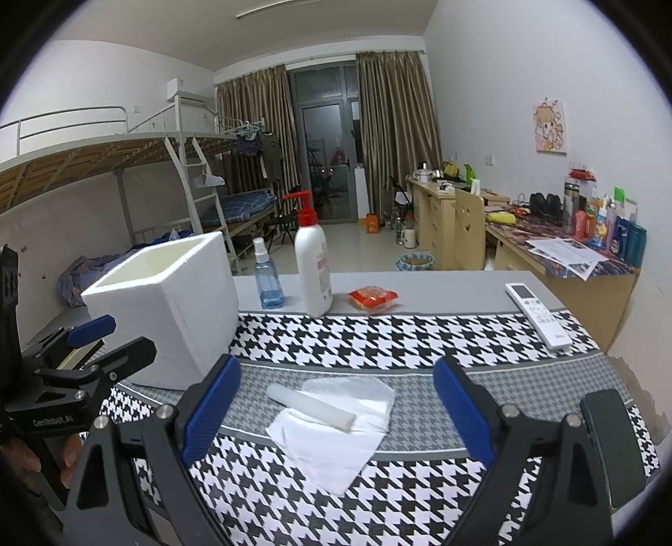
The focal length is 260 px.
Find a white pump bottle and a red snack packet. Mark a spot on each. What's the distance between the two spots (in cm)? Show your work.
White pump bottle: at (313, 269), depth ≈ 38.2 cm
Red snack packet: at (372, 298), depth ≈ 41.1 cm
Gap in the image plane ≈ 10.2 cm
Depth gap = 41.1 − 38.2 = 2.9 cm
Straight-line distance = √(gap in the image plane² + depth gap²) = √(10.2² + 2.9²) = 10.6 cm
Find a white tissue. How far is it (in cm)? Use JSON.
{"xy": [332, 451], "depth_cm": 20.5}
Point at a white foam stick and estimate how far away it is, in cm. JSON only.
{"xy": [311, 406], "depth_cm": 24.9}
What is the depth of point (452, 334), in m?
0.342
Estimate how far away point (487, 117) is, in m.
1.516
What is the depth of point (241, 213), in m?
2.998
